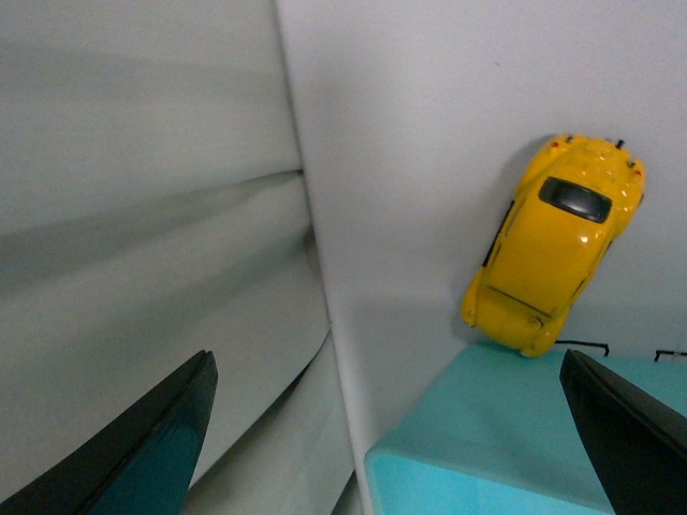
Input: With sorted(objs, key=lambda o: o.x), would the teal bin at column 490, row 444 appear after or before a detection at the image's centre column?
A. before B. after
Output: B
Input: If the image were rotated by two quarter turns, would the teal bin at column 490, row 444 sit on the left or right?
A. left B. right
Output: A
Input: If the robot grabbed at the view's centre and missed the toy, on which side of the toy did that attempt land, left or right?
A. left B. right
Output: A
